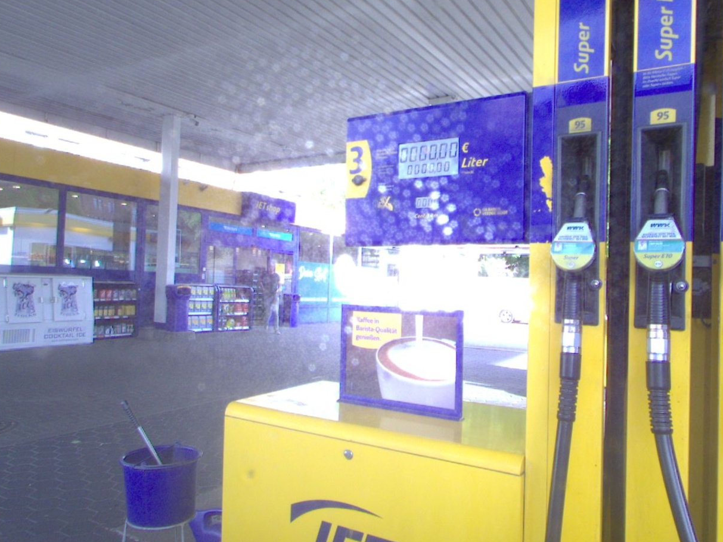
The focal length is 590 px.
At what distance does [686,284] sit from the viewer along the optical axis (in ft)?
3.65

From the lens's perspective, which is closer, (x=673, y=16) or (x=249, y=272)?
(x=673, y=16)

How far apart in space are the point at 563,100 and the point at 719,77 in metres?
0.26

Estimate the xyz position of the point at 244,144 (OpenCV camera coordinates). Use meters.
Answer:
(-3.00, -3.12, 14.80)

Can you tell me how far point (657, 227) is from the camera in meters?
1.06

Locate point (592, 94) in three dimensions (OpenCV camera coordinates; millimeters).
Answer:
(450, -332, 1164)

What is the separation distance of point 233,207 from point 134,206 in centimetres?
244

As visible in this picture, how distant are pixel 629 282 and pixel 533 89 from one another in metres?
0.46

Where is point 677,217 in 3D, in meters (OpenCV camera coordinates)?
(0.64, -0.11, 1.22)

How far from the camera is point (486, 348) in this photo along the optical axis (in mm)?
14769

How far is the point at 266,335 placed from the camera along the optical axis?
45.8ft

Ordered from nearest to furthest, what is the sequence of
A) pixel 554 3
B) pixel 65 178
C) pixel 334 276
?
1. pixel 554 3
2. pixel 65 178
3. pixel 334 276

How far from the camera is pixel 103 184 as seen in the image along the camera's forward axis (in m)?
11.7

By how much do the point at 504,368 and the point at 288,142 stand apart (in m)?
7.50

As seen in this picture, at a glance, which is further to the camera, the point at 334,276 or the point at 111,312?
the point at 334,276

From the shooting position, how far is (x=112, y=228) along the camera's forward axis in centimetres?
1768

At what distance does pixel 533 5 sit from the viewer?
1185 mm

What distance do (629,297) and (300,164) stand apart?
50.9ft

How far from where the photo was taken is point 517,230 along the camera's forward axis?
4.10 ft

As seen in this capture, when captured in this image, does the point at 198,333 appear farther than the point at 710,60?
Yes

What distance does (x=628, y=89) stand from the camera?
117cm

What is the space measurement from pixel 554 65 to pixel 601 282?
0.43 m

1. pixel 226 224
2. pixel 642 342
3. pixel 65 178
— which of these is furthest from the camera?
pixel 226 224
